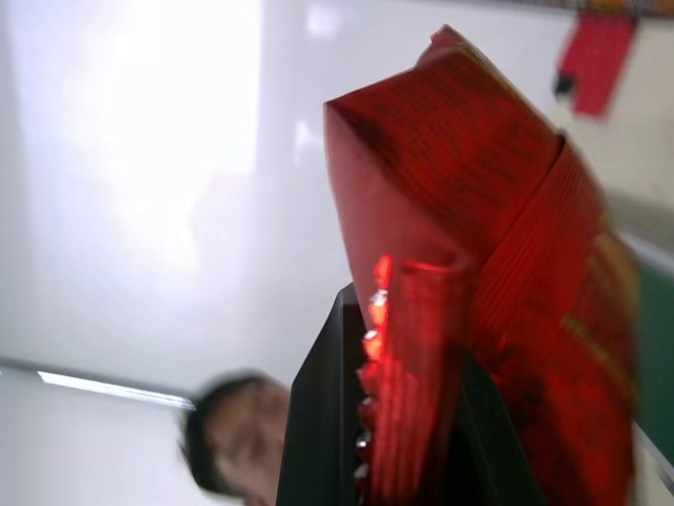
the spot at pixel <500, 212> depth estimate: 100 millimetres.
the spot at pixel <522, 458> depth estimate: 60 millimetres.
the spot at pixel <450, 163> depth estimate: 93 millimetres.
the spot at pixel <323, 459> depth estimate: 59 millimetres.
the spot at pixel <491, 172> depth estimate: 102 millimetres.
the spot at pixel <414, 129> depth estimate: 89 millimetres.
